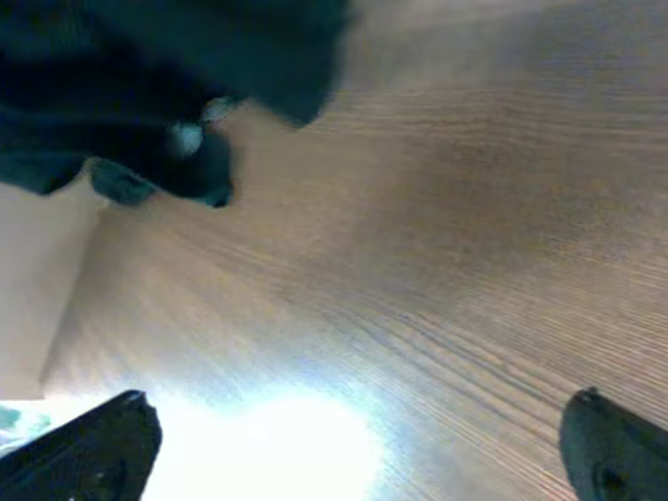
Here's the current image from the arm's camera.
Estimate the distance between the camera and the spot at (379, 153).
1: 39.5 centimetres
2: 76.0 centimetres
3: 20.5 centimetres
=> 1: 39.5 centimetres
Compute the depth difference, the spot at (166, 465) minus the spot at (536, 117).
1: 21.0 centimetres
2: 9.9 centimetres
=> 1: 21.0 centimetres
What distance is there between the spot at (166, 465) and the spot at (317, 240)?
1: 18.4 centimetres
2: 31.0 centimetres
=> 2: 31.0 centimetres
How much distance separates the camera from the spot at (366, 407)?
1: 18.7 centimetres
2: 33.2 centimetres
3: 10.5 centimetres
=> 2: 33.2 centimetres
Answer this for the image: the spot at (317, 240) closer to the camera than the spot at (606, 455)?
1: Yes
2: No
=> 2: No
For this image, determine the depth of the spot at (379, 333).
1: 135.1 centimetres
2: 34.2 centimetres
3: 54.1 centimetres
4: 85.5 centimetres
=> 2: 34.2 centimetres
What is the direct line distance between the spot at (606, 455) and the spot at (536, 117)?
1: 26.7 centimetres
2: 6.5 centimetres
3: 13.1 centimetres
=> 1: 26.7 centimetres
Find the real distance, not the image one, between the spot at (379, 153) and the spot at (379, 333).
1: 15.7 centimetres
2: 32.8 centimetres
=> 1: 15.7 centimetres
